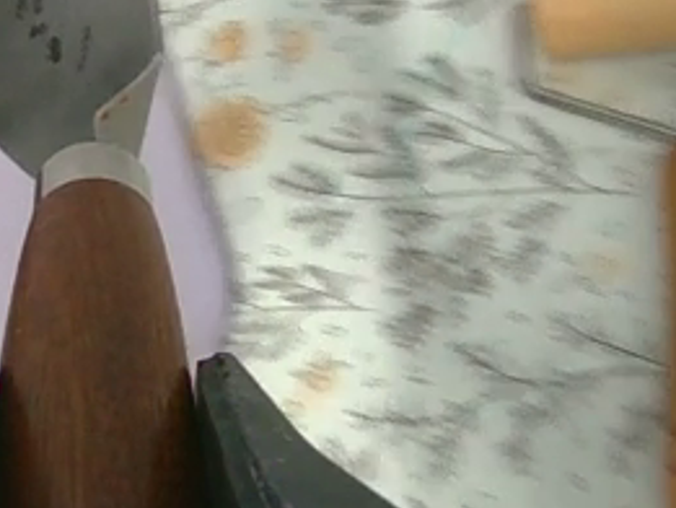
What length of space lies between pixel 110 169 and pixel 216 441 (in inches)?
2.75

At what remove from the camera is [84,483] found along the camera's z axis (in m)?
0.11

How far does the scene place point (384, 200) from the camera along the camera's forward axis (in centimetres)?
40.4

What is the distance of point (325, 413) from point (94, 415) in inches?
10.76

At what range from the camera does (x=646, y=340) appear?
36.7cm

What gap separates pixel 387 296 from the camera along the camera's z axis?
39.5 cm

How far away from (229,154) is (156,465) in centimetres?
31.7

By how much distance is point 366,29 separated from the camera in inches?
16.67

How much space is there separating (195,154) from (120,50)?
0.22 meters

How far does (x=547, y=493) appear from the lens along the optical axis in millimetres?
364

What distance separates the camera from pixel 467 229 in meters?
0.39

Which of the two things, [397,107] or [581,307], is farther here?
[397,107]

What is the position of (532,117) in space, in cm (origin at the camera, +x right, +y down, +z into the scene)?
(6.2, -4.6, 39.6)

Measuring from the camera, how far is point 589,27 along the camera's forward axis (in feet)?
1.20

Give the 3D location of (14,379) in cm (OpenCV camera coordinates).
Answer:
(-3.8, 1.5, 12.9)

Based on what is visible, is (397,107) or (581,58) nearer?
(581,58)

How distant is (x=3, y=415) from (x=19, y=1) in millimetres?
119

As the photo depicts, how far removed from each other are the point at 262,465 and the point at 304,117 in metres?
0.33

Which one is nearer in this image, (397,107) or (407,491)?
(407,491)

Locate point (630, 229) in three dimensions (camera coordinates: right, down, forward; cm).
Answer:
(8.9, -0.8, 37.7)

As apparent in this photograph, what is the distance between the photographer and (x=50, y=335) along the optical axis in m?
0.13
